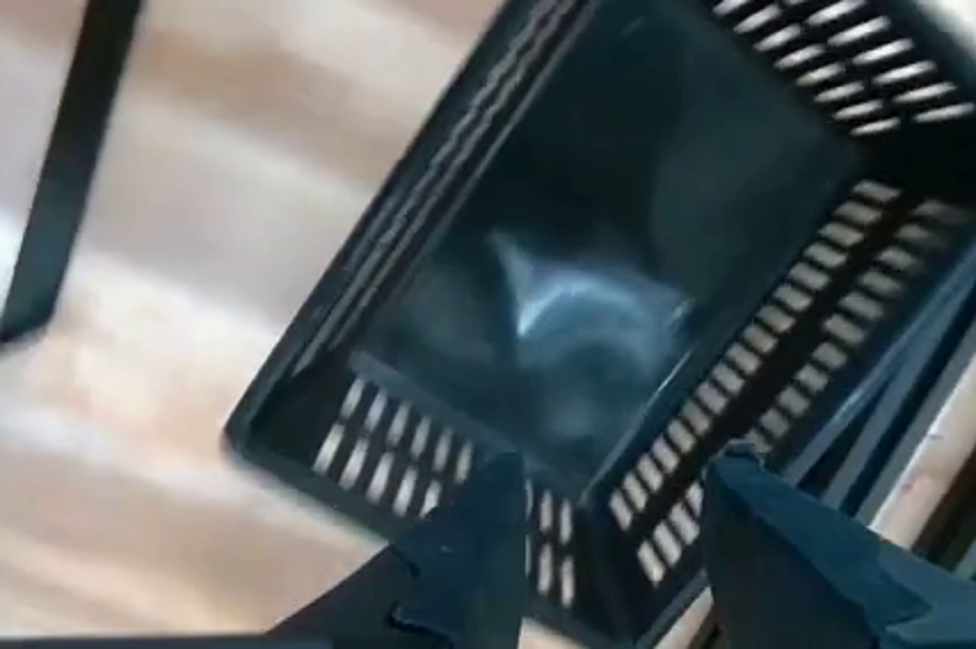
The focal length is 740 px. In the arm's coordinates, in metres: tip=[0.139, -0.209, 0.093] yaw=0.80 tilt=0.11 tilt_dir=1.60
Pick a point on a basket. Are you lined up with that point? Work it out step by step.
Basket: pixel (650, 284)
Where the gripper would land: (556, 317)
Gap right in the image: about 0.027 m
Gap up in the image: about 0.010 m
Image right, in the arm's axes = (cos(yaw), sin(yaw)) = (cos(0.80), sin(0.80)) = (0.697, 0.717)
Image up, in the arm's axes = (-sin(yaw), cos(yaw)) = (-0.717, 0.697)
Move = gap right * image right + gap up * image up = 0.027 * (0.697, 0.717) + 0.010 * (-0.717, 0.697) = (0.012, 0.026) m
Goal = tip + move = (0.139, -0.209) + (0.012, 0.026) = (0.151, -0.183) m
Length of the move = sqrt(0.012^2 + 0.026^2) = 0.029 m
Lined up (within 0.02 m)? 0.029 >= 0.02, so no
